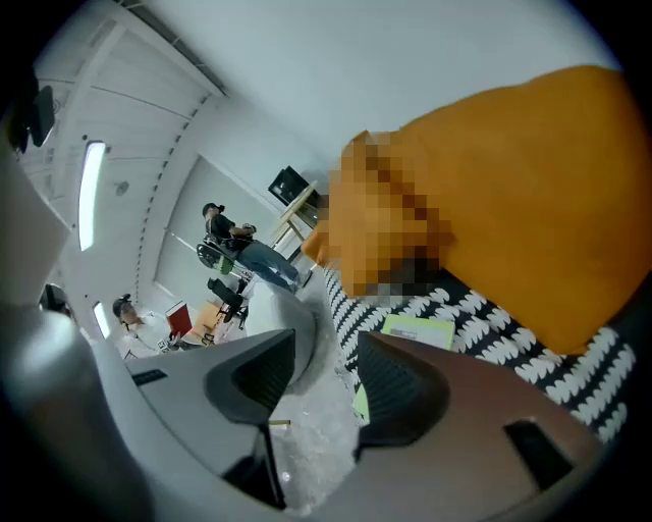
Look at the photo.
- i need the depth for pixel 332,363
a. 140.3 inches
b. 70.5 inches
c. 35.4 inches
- c
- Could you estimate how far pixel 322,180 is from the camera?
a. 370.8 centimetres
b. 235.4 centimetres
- b
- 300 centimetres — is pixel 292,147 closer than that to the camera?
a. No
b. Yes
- b
